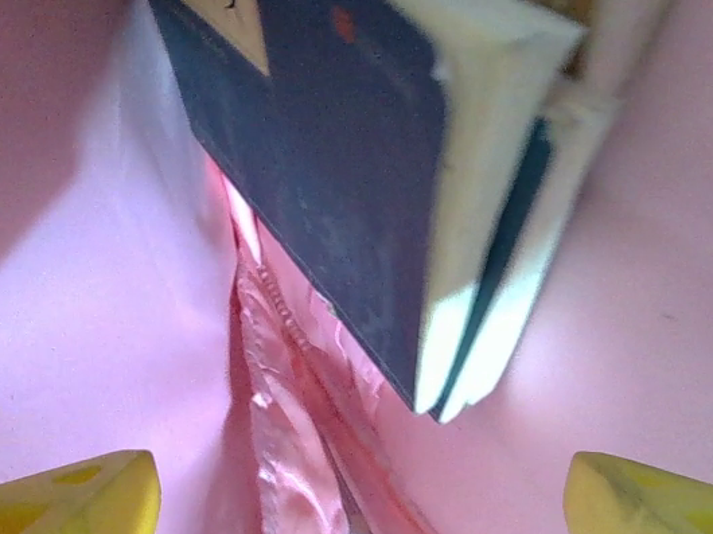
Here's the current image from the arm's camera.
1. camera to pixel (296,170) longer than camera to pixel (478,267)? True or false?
true
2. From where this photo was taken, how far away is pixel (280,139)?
~0.148m
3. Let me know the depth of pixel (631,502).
~0.073m
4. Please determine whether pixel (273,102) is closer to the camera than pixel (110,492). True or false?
false
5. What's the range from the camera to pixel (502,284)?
~0.116m
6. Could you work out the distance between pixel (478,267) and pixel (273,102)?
~0.070m
